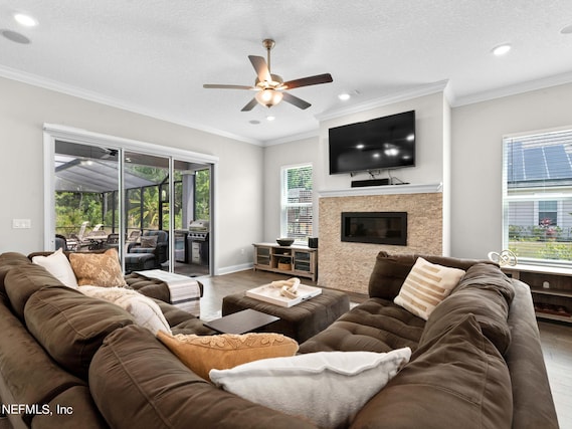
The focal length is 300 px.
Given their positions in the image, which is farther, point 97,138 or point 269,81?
point 97,138

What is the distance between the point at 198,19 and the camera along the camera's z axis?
2566mm

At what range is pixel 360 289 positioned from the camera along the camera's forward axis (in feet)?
14.6

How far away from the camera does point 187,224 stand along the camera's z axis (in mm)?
5476

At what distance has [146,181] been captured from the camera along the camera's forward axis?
483 cm

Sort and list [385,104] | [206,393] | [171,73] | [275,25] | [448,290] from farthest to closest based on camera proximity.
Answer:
[385,104], [171,73], [275,25], [448,290], [206,393]

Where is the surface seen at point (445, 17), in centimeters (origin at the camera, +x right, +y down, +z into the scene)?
(137, -169, 256)

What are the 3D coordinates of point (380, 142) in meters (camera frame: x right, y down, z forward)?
(1.37, -1.05, 4.32)

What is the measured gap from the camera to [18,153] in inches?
137

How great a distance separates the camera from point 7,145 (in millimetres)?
3415

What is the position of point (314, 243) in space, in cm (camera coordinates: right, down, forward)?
(52, 54, 552)

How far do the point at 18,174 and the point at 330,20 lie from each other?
3857 millimetres

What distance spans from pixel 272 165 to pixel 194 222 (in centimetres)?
220

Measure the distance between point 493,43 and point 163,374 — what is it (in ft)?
12.6

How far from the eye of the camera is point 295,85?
278 centimetres

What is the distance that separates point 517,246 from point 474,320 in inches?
155

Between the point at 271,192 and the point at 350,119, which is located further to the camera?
the point at 271,192

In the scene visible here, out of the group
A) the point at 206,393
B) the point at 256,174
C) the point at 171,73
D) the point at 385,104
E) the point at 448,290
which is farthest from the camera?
the point at 256,174

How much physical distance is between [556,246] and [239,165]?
526cm

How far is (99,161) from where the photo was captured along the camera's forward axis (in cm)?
428

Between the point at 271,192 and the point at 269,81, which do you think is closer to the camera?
the point at 269,81

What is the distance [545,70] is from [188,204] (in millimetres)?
5431

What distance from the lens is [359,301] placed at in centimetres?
404
